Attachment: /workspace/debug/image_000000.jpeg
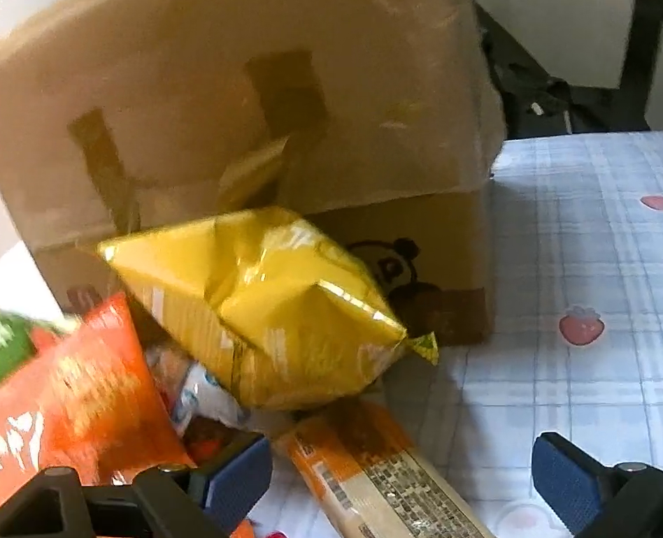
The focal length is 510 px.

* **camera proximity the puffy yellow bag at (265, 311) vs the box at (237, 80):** the puffy yellow bag
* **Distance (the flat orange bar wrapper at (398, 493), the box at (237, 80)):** 176 mm
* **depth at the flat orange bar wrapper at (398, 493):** 169 mm
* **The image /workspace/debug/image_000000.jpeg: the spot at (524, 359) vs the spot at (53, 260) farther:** the spot at (53, 260)
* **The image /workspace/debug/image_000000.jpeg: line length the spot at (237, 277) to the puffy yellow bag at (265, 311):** 19 mm
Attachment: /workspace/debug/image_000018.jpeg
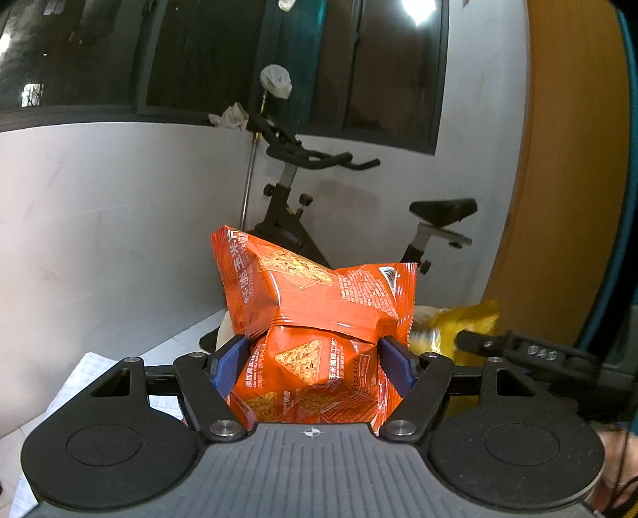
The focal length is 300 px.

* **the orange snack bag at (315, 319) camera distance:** 124 mm
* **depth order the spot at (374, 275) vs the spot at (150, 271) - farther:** the spot at (150, 271)
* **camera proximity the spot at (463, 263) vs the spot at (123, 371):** the spot at (123, 371)
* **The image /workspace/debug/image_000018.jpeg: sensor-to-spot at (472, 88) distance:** 965 mm
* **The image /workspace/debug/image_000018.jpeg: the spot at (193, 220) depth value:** 1305 mm
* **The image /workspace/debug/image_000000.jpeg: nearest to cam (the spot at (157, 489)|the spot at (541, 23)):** the spot at (157, 489)
